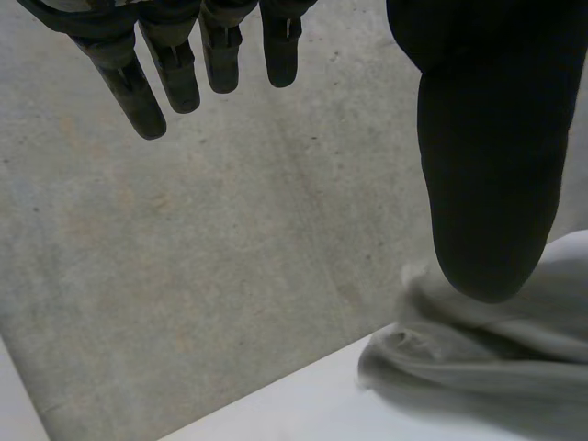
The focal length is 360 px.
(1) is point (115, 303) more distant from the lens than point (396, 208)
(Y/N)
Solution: N
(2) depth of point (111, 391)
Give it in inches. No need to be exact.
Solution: about 25 inches
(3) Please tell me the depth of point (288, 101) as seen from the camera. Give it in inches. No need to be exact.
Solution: about 28 inches
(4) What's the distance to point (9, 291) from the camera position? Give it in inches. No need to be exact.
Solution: about 24 inches
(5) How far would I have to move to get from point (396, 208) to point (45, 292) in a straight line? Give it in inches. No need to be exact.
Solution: about 27 inches
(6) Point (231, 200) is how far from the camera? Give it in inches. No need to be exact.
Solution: about 27 inches
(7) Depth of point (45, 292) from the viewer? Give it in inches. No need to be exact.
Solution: about 24 inches
